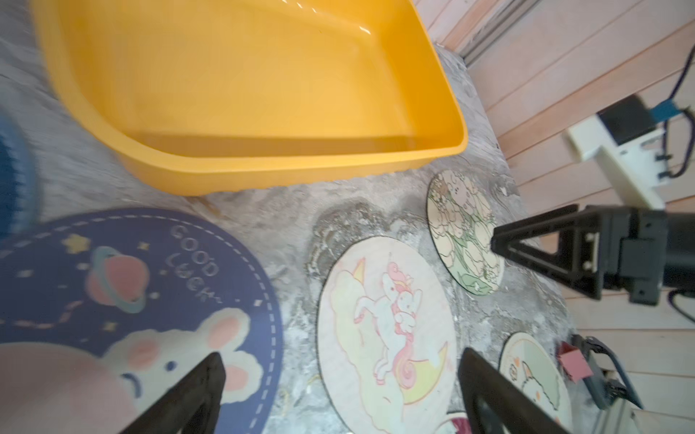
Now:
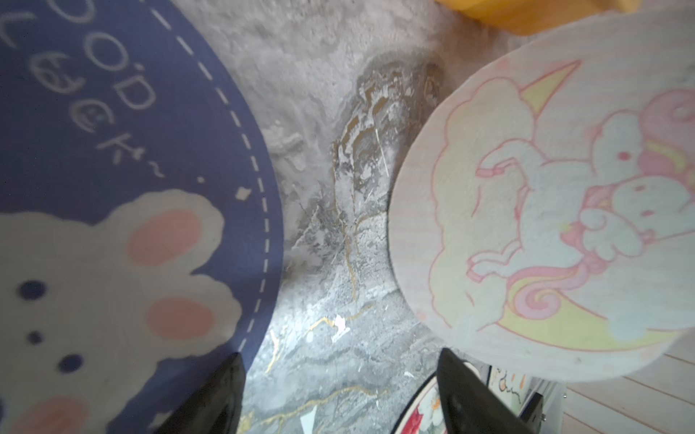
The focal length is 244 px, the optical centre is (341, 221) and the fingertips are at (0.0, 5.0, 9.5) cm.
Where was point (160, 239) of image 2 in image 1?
[220, 334]
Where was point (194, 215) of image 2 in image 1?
[235, 318]
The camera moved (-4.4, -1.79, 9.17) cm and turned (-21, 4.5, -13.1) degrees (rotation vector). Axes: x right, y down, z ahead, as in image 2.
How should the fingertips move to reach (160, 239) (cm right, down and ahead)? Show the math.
Match in image 1: (220, 334)
Lens distortion: small
Without the rotation = (220, 334) rotated by (21, -4.5, 13.1) degrees = (193, 210)
Shift in x = 193 - 160 = 33 px
Pixels from centre = 193 - 341 = -148 px
Depth = (focal length × move right - pixels from centre × move ahead) / shift = (244 × (-4.4) - (-148) × 9.17) / 33 = (-1073.6 - (-1357.16)) / 33 = 283.56 / 33 = 8.6 cm
Right of the camera = (x - centre x) × depth / focal length = (160 - 341) × 8.6 / 244 = -6.4 cm
Down from the camera = (y - centre y) × depth / focal length = (239 - 221) × 8.6 / 244 = 0.6 cm
From the fingertips = (right, down, depth) - fingertips = (-6.4, 0.6, 8.6) - (0.0, 5.0, 9.5) = (-6.4, -4.4, -0.9) cm
Would closing now pinch that exact spot? no
